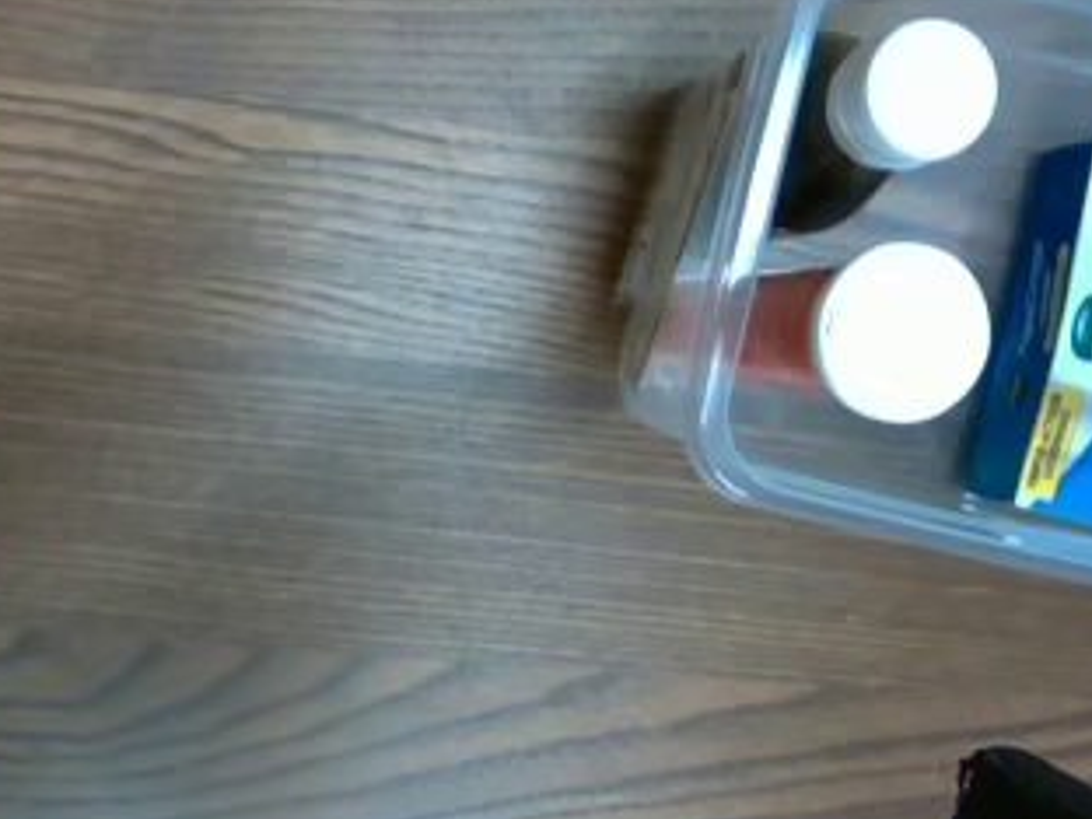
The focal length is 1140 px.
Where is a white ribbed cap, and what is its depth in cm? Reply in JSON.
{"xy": [901, 334], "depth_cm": 21.4}
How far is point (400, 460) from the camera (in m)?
0.347
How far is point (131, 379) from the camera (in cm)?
33.6
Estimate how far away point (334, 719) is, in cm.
35.0
